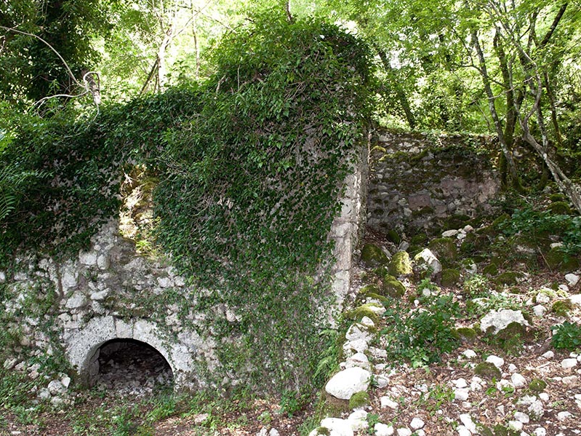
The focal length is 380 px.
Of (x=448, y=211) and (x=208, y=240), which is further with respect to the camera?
(x=448, y=211)

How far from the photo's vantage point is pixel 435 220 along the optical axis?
6.82 meters

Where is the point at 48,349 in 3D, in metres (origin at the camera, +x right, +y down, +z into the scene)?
(-3.49, 1.88, 5.48)

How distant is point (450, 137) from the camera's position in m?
7.28

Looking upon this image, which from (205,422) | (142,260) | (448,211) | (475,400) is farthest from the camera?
(448,211)

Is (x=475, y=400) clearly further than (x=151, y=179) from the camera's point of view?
No

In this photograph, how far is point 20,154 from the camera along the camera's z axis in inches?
214

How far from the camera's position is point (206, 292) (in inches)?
193

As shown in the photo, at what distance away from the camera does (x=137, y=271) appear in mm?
5247

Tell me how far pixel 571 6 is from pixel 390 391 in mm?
5935

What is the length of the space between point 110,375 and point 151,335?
5.47 feet

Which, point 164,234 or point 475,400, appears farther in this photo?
point 164,234

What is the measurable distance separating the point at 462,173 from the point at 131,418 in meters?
6.46

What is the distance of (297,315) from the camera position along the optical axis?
454 centimetres

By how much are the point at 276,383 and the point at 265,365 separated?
0.25 meters

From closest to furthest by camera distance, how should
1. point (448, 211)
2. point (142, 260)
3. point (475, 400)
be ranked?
1. point (475, 400)
2. point (142, 260)
3. point (448, 211)

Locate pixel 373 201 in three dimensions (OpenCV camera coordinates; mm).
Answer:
(1528, -295, 7110)

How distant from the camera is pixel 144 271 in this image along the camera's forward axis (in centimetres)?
521

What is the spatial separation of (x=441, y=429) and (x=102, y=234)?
4749 millimetres

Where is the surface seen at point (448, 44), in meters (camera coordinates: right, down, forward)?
(2.70, -2.98, 6.62)

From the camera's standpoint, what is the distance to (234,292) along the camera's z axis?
4777 millimetres

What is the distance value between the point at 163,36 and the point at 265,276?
6735mm

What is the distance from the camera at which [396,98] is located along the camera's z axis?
7.02m
